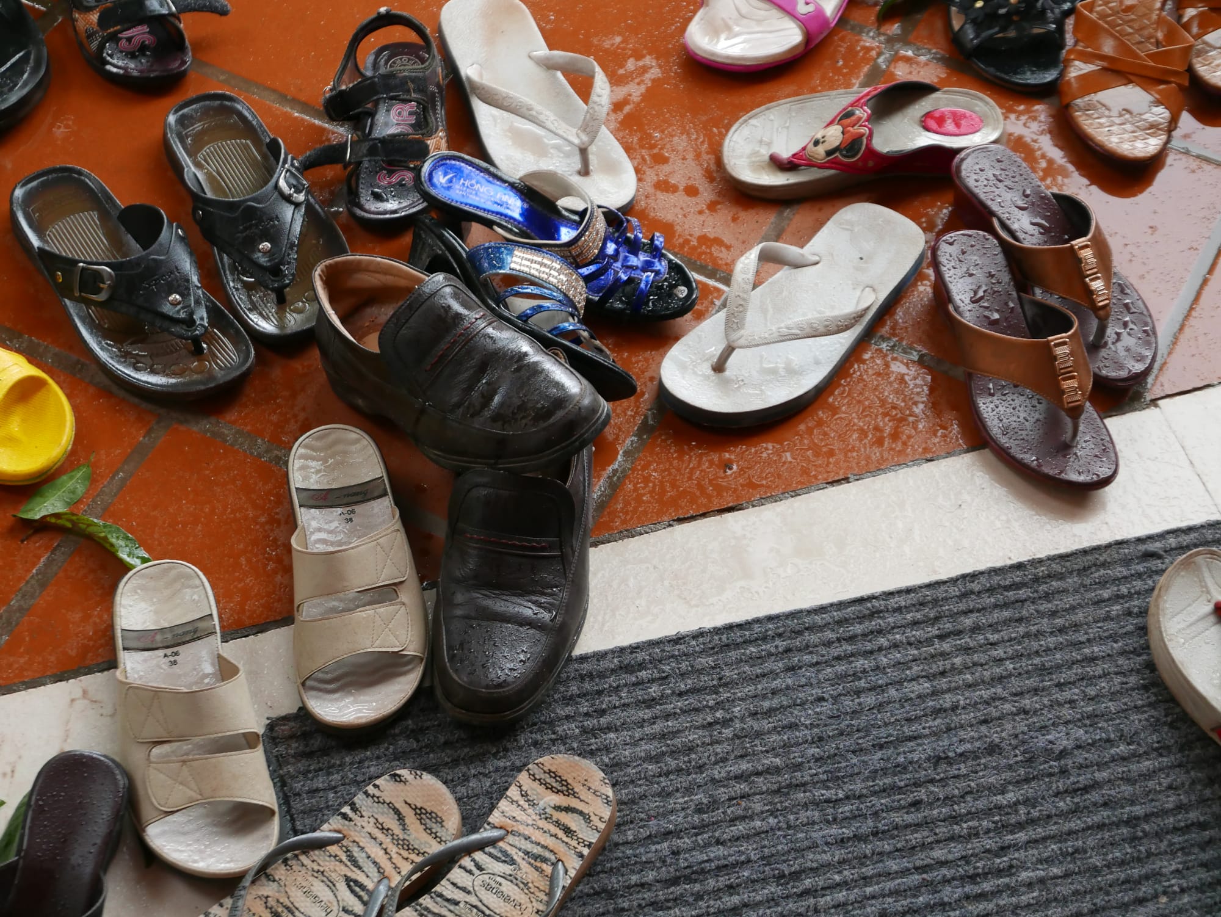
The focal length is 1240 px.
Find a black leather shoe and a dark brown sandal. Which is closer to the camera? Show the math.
Black leather shoe: at (448, 367), depth ≈ 86.7 cm
Dark brown sandal: at (1021, 366), depth ≈ 96.2 cm
Comparison: 86.7 < 96.2
Answer: black leather shoe
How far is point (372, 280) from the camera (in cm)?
96.4
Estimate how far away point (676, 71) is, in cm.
120.2
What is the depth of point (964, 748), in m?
0.879
